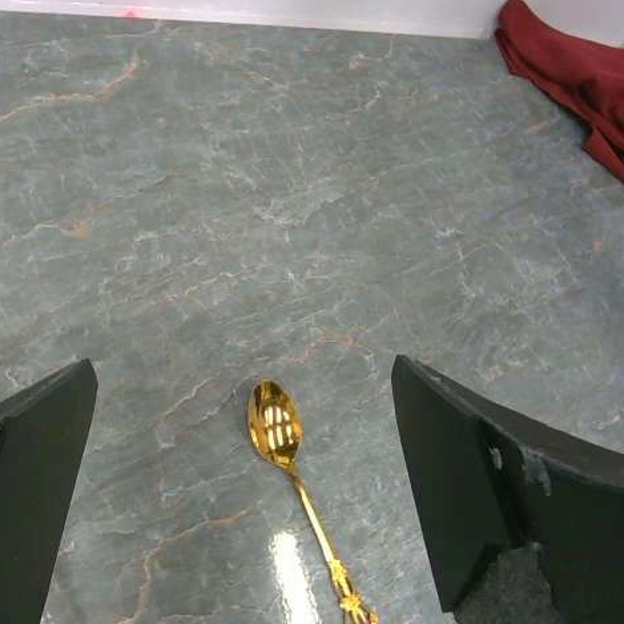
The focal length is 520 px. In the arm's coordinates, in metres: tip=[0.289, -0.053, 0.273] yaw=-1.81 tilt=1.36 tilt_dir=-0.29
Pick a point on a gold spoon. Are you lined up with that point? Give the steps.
Gold spoon: at (272, 411)
Going straight down, the gripper lands at: (166, 493)
Gap right in the picture ≈ 0.072 m
Gap up in the picture ≈ 0.056 m
Picture right, in the arm's axes = (cos(yaw), sin(yaw)) = (cos(-1.81), sin(-1.81)) = (-0.237, -0.972)
Picture up, in the arm's axes = (-sin(yaw), cos(yaw)) = (0.972, -0.237)
Move = gap right × picture right + gap up × picture up = 0.072 × (-0.237, -0.972) + 0.056 × (0.972, -0.237) = (0.037, -0.083) m
Target = tip + move = (0.289, -0.053) + (0.037, -0.083) = (0.326, -0.136) m
Distance to move = √(0.037² + (-0.083)²) = 0.091 m
Lined up (within 0.02 m)? 0.091 ≥ 0.02, so no
